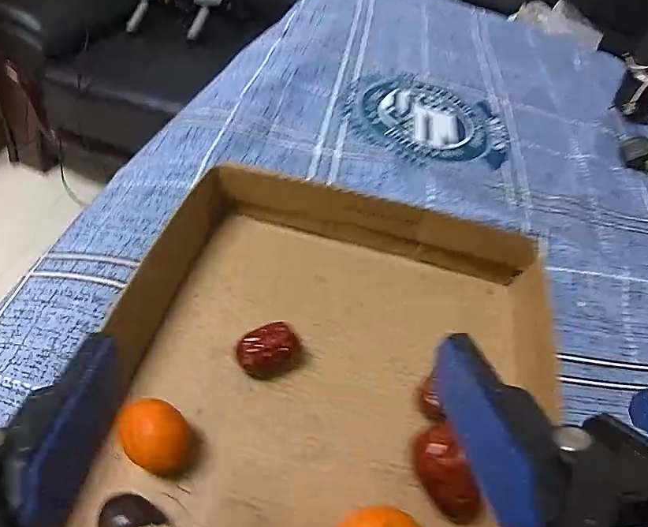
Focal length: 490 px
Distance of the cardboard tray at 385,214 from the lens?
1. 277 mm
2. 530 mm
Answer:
1
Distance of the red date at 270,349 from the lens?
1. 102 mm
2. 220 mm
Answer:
2
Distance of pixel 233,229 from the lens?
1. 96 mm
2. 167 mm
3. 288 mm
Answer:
3
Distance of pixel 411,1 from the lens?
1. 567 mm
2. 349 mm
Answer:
1
